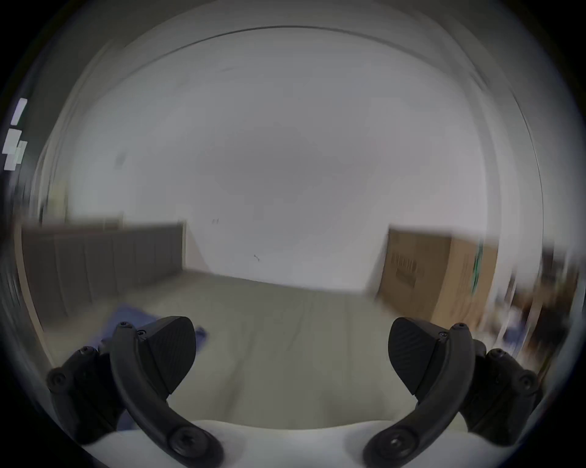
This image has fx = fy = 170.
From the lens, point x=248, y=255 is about 1.168 metres away.
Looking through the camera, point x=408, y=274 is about 0.812 metres away.
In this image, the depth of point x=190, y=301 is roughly 0.640 metres.
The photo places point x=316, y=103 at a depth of 1.062 metres.
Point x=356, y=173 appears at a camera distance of 1.121 metres.
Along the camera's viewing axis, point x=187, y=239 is 1.154 metres out.
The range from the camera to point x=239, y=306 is 0.722 metres.
